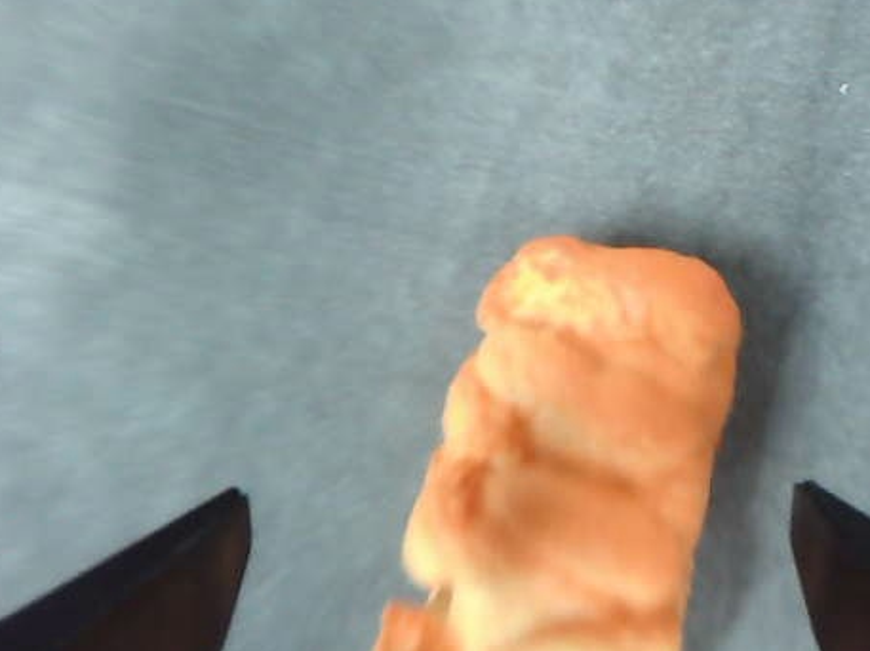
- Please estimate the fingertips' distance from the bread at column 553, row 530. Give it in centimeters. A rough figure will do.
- Approx. 4 cm
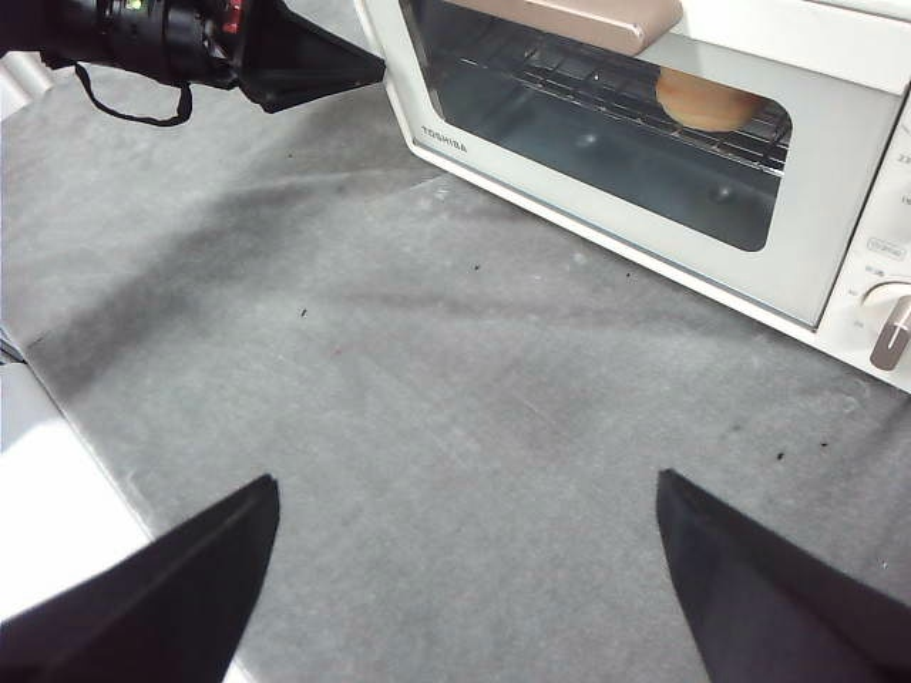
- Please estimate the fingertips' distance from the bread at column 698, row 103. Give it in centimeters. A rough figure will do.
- Approx. 25 cm
